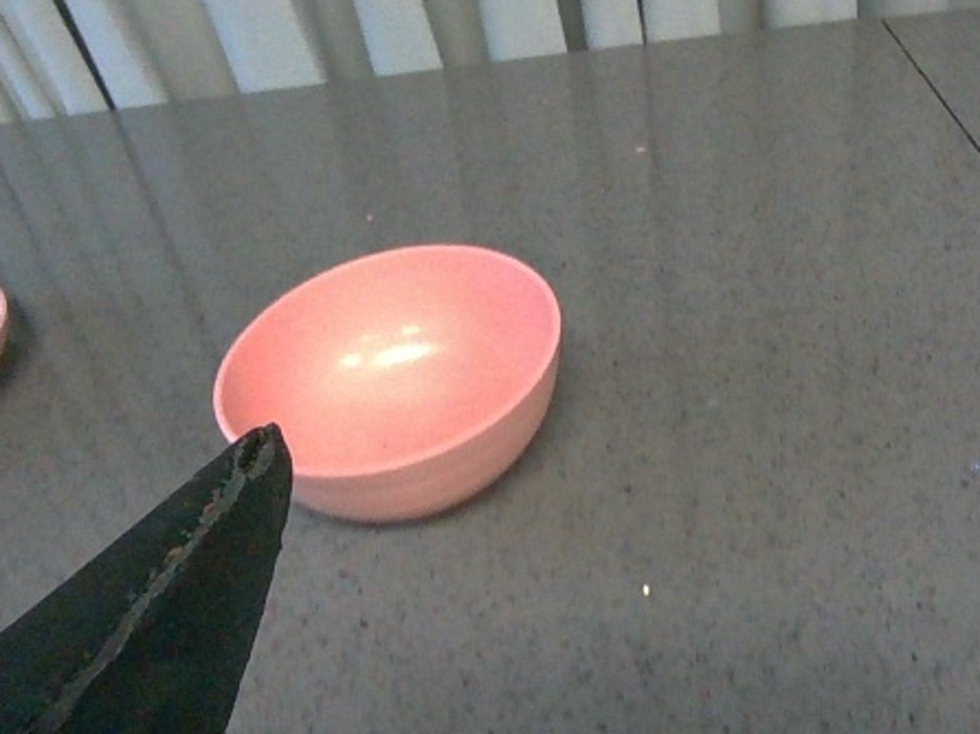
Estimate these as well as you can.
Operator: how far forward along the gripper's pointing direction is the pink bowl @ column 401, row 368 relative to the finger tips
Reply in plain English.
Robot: Only counting the approach direction, the pink bowl @ column 401, row 368 is forward of the fingertip plane by 9.5 inches.
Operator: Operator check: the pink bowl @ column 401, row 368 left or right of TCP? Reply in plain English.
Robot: From the hand's current position, the pink bowl @ column 401, row 368 is to the left.
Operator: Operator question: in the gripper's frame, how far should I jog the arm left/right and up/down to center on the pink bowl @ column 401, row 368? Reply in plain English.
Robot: The sideways and vertical offset from the gripper's axis to the pink bowl @ column 401, row 368 is 2.9 inches to the left and 7.0 inches down.
